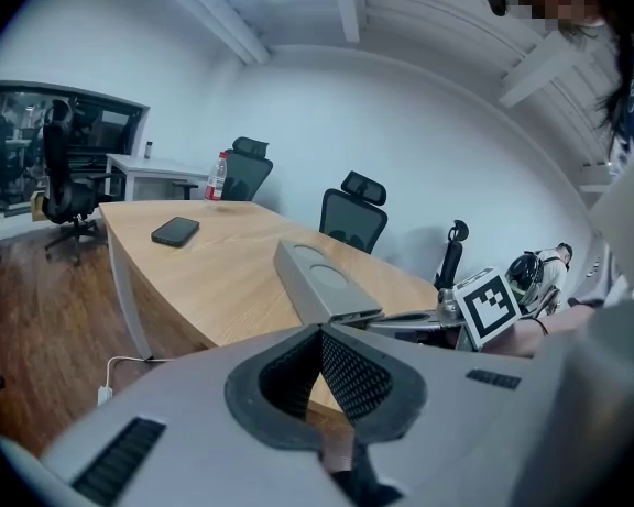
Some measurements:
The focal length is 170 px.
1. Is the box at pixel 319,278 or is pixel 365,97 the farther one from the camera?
pixel 365,97
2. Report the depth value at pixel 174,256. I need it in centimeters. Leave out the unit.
26.8
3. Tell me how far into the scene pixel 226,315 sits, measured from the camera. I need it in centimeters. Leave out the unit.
21.7
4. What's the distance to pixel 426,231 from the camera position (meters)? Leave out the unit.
1.460
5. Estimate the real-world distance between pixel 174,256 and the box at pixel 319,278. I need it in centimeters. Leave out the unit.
28.8
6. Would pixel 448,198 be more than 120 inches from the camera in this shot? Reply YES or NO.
NO
